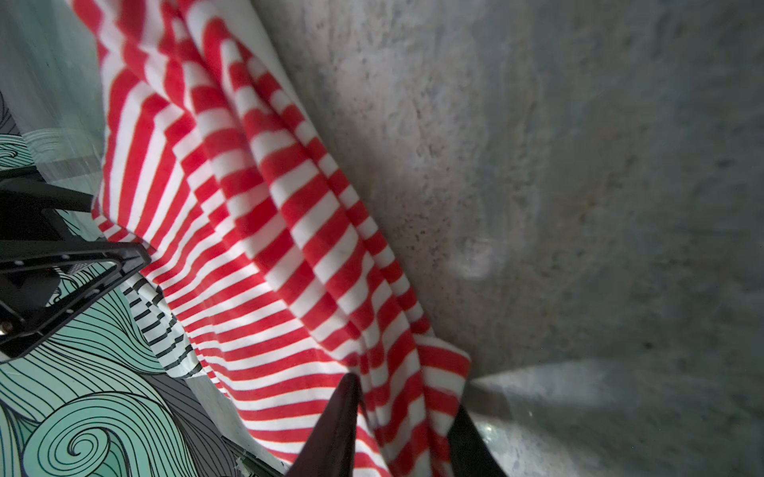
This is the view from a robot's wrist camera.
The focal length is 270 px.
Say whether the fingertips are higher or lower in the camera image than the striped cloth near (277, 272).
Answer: lower
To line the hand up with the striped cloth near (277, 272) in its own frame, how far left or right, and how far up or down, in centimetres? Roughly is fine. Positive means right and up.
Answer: (-4, 4)
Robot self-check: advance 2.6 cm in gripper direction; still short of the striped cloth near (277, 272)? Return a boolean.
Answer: false
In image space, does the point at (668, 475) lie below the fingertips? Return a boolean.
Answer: true
